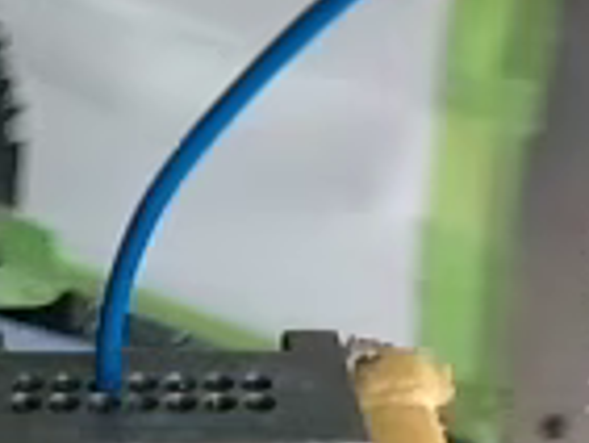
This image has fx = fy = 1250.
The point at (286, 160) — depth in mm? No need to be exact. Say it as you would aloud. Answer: six hundred twenty-four millimetres
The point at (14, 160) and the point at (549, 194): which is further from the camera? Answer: the point at (14, 160)
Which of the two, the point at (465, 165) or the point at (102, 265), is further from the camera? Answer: the point at (102, 265)
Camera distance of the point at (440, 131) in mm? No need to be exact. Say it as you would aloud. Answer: five hundred sixty-three millimetres
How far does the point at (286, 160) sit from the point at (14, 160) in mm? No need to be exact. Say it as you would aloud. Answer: two hundred eight millimetres
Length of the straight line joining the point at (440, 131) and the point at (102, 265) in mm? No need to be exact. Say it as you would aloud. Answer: two hundred seventy-five millimetres
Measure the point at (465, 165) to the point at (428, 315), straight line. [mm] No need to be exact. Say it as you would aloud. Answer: one hundred four millimetres
